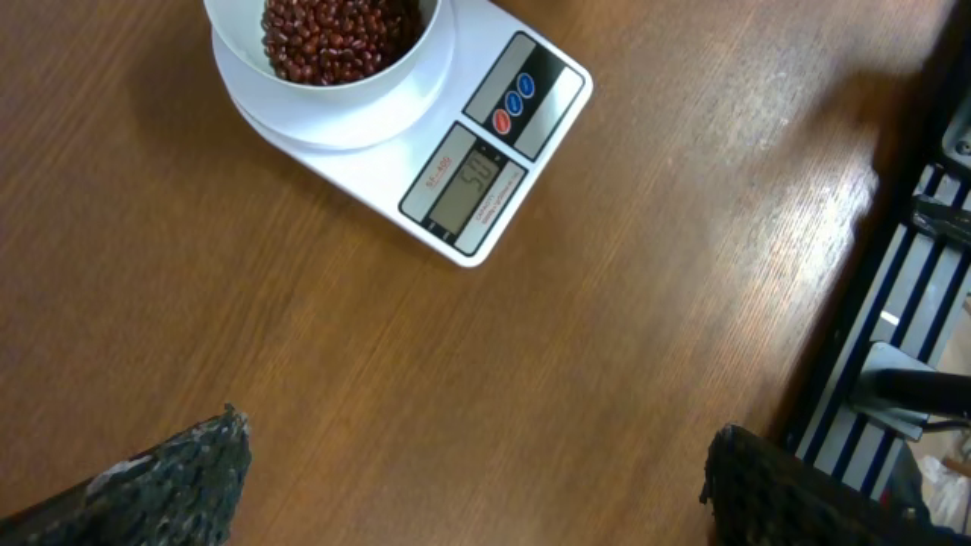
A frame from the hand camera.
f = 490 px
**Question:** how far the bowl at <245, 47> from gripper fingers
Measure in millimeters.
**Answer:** From the end effector fingertips to the bowl at <245, 47> it is 258 mm.

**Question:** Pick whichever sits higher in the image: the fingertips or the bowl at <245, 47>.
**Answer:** The bowl at <245, 47> is higher in the image.

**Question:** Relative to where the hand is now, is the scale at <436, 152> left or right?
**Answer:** To line up with the scale at <436, 152>, the gripper must shift left.

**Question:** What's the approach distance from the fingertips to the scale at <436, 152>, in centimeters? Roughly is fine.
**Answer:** The gripper's remaining advance to be level with the scale at <436, 152> is 24 cm.

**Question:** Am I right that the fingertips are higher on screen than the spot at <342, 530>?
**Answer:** Yes.

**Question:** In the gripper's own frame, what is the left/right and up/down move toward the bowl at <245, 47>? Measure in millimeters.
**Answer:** The in-plane displacement from the gripper axis to the bowl at <245, 47> amounts to 128 mm left and 66 mm up.

